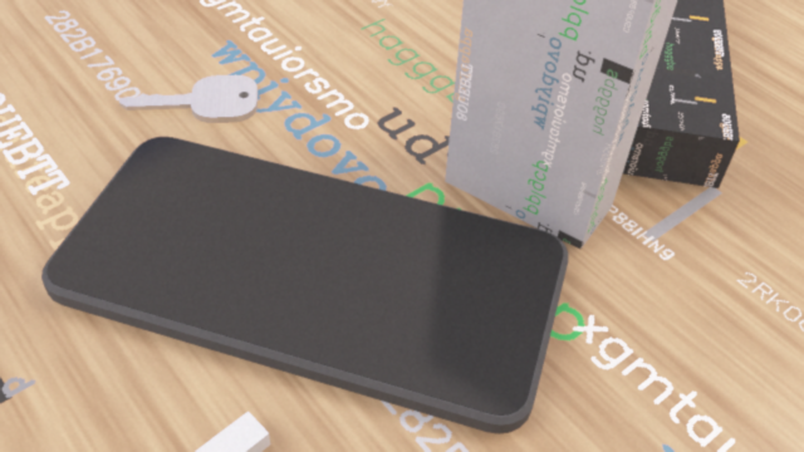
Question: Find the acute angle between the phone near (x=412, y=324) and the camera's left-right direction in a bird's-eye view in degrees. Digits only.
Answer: 18

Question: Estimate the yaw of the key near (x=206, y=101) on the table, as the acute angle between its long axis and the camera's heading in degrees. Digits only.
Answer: 82

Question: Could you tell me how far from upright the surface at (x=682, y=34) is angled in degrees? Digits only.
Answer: 90

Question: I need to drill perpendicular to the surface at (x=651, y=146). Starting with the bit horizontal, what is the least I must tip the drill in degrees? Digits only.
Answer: 0

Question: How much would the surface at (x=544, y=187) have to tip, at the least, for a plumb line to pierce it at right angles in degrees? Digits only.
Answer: 90

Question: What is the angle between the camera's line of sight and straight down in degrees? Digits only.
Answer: 42

